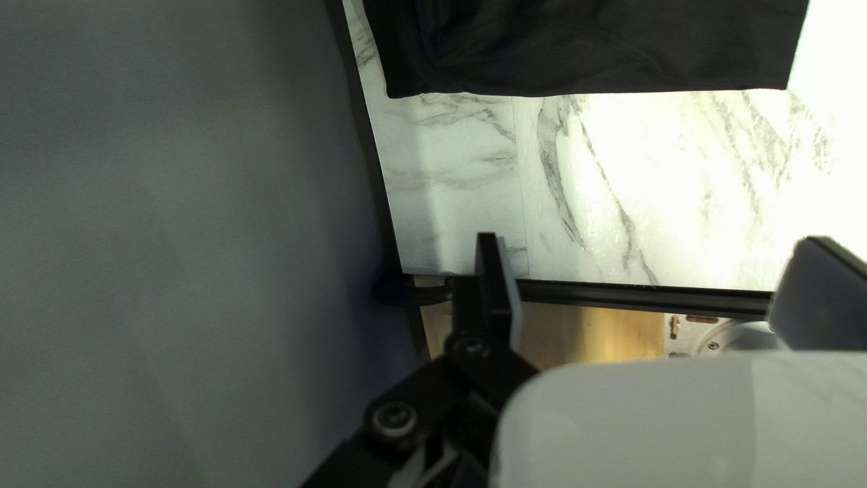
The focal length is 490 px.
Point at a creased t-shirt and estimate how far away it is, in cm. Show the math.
Location: (522, 48)
Endpoints: (378, 49), (795, 49)
Span in pixels = 795 − 378 = 417 px
Physical span ≈ 34.0 cm
Depth = focal length × physical span ÷ span in pixels = 490 × 34.0 ÷ 417 = 40.0 cm
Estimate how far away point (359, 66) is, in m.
0.494
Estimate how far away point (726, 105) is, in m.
0.391
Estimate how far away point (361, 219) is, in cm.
55.0
